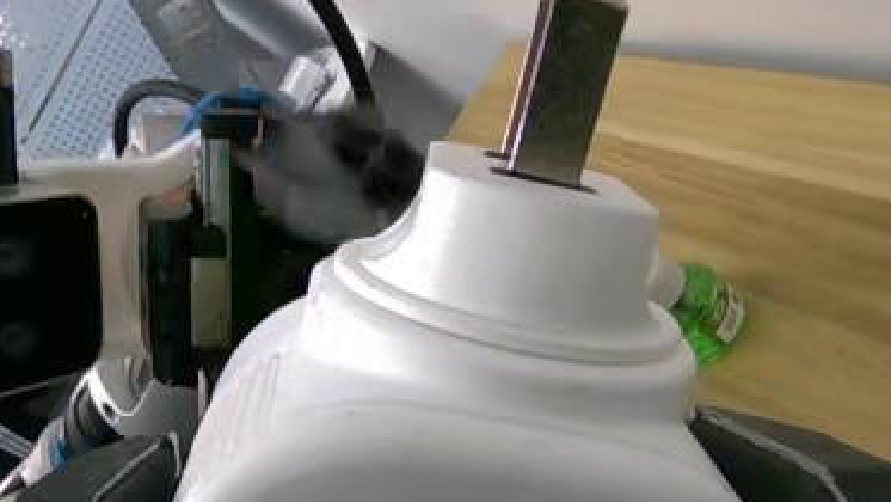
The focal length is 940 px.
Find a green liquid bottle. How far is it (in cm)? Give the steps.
Location: (701, 300)
Endpoints: (671, 262), (731, 345)
Apparent size = √((731 − 671)² + (345 − 262)²) = 102 px
True size ≈ 4.9 cm
Distance from the camera = focal length × true size / apparent size = 940 × 4.9 / 102 = 45.2 cm
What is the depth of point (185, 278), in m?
0.197
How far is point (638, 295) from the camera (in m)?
0.082
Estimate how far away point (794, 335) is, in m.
0.409
